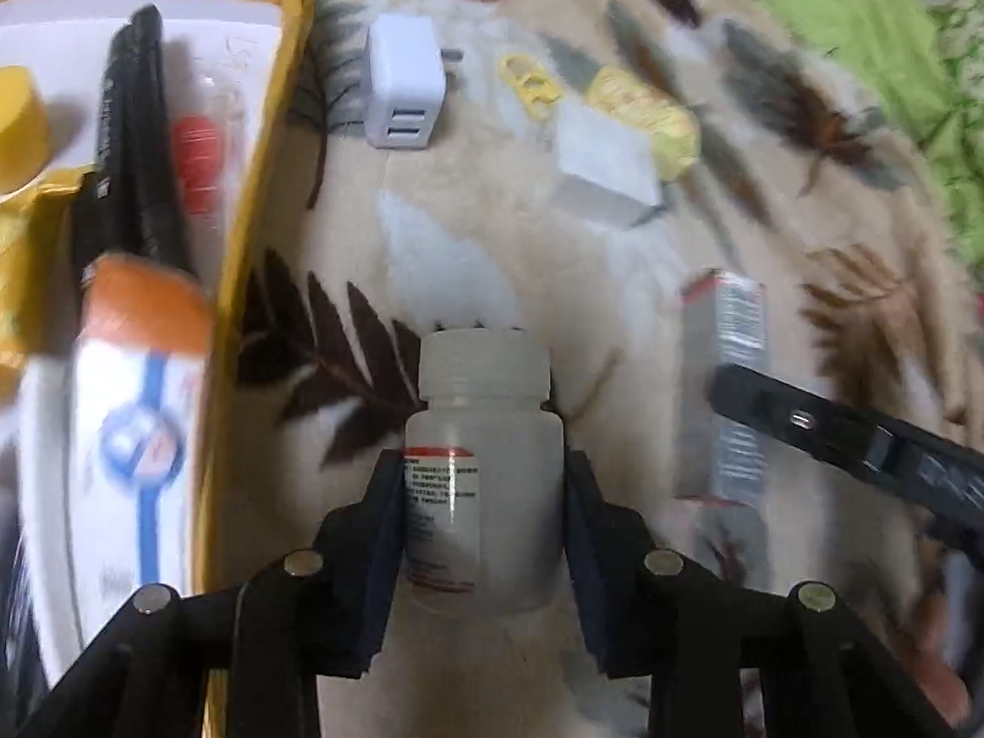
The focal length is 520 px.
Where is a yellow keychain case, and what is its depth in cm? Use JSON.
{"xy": [645, 120], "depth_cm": 23.4}
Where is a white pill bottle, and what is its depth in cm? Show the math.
Position in the image: (485, 433)
Edges: (404, 471), (563, 471)
Size in the image = 563 - 404 = 159 px
Actual size ≈ 3.3 cm
Distance from the camera = focal length · actual size / size in the image = 520 · 3.3 / 159 = 10.8 cm
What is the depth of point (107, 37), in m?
0.166
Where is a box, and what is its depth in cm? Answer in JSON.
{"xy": [738, 327], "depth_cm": 19.3}
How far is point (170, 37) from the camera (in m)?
0.178
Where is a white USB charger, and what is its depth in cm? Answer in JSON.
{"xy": [404, 95], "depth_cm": 17.1}
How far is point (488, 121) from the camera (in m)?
0.218
